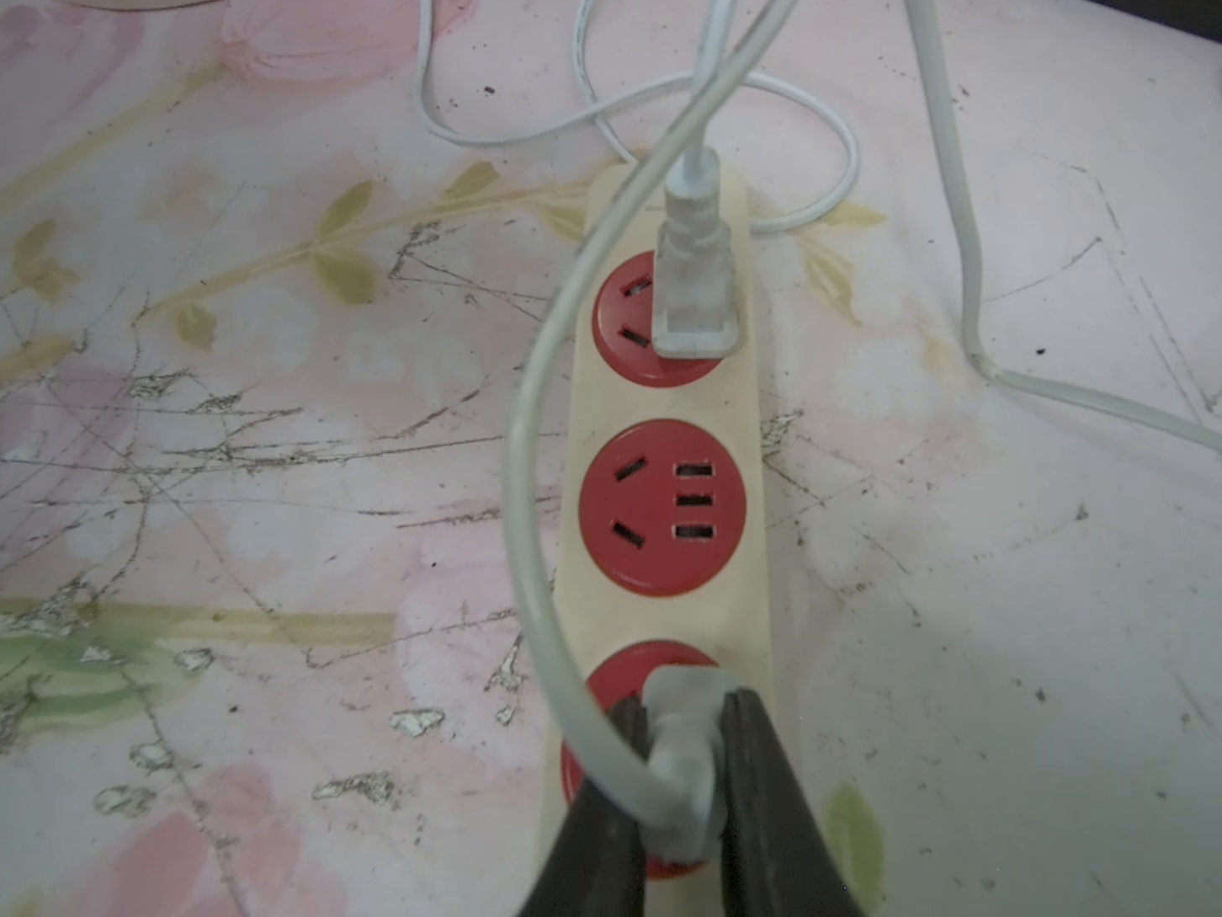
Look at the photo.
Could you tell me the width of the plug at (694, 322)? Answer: approximately 15 millimeters
